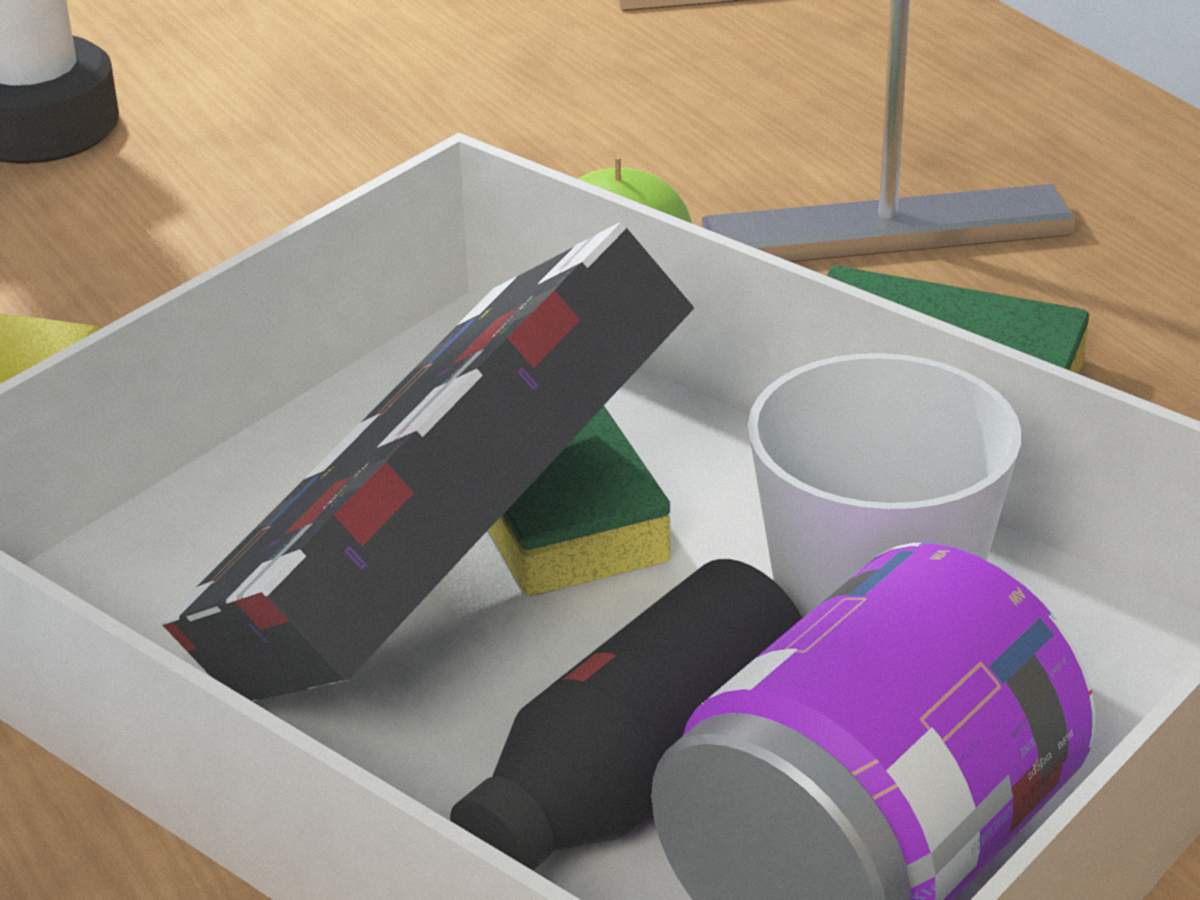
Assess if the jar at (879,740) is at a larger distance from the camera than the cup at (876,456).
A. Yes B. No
B
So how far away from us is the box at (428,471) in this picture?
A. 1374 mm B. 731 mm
B
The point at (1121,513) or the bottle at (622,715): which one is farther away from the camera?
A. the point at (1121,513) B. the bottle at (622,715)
A
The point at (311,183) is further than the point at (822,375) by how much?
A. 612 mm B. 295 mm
B
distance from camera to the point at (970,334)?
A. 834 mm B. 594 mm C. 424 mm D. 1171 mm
A
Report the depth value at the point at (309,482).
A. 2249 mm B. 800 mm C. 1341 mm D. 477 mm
B
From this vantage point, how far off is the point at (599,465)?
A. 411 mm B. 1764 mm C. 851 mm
C
